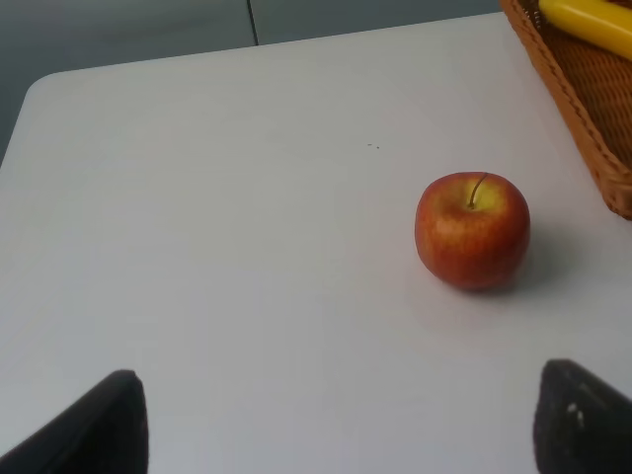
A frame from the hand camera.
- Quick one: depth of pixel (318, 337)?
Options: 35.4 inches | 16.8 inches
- 16.8 inches
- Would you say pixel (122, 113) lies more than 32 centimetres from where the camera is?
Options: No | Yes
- Yes
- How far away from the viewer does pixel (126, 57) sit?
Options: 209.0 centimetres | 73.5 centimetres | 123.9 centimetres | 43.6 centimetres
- 73.5 centimetres
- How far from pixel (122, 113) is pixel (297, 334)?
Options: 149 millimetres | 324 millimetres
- 324 millimetres
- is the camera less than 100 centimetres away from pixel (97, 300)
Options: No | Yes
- Yes
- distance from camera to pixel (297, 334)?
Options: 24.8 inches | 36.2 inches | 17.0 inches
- 17.0 inches
